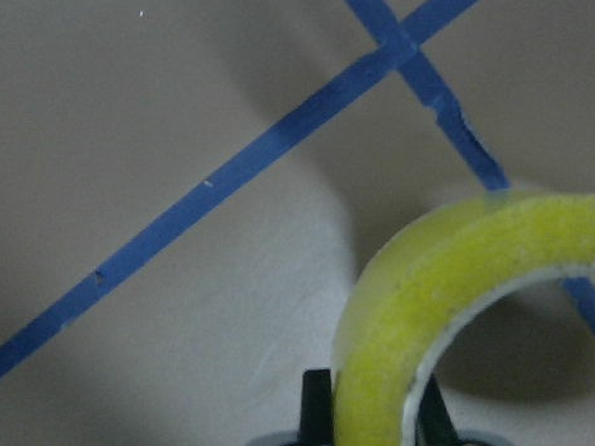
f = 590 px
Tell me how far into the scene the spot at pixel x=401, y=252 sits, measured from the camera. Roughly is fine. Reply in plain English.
Its depth is about 16 centimeters.
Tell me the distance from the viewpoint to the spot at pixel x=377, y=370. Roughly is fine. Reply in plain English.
Maybe 13 centimeters.
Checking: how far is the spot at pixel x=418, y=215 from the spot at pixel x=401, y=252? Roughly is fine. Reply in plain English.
About 5 centimeters, straight-line.
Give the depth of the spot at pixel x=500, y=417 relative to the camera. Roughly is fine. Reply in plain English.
It's about 21 centimeters away.
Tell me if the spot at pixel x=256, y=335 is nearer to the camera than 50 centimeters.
yes
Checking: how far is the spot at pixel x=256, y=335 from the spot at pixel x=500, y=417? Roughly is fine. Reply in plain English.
Close to 9 centimeters.
